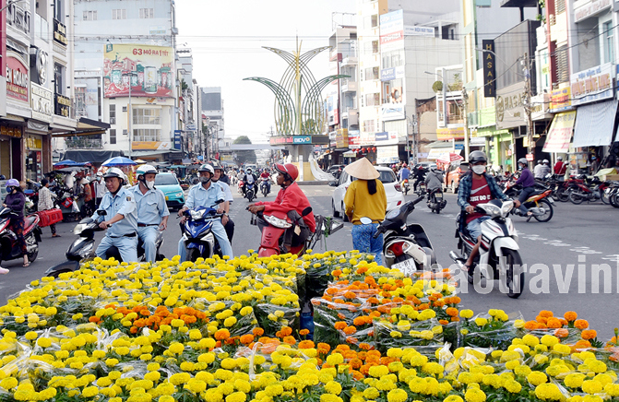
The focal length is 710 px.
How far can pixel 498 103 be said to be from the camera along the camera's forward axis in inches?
1590

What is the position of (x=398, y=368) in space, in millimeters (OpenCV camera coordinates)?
(348, 653, 2779)

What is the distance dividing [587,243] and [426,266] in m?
6.24

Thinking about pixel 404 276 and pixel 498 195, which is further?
pixel 498 195

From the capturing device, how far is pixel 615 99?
26.2m

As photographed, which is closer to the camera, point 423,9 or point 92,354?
point 92,354

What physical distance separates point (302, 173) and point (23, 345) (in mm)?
59734

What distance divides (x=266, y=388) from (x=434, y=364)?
680 millimetres

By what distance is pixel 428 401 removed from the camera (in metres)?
2.52

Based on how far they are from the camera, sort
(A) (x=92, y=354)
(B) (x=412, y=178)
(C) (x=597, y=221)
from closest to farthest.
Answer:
(A) (x=92, y=354)
(C) (x=597, y=221)
(B) (x=412, y=178)

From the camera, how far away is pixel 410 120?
229 ft

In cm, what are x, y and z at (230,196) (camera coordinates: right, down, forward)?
(-103, -5, 922)

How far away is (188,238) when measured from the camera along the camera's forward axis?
846cm

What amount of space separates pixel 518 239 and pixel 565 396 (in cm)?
1156

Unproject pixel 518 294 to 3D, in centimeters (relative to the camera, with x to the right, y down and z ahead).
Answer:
(231, 104, 795)

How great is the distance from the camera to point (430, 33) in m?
72.1

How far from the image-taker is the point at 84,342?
3252 mm

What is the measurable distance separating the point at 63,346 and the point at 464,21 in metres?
50.2

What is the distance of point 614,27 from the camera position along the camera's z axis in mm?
27407

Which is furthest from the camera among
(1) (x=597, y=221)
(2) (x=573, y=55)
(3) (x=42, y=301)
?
(2) (x=573, y=55)

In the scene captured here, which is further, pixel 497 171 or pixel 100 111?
pixel 100 111

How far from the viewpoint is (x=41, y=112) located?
2936 centimetres

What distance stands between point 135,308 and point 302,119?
56.3m
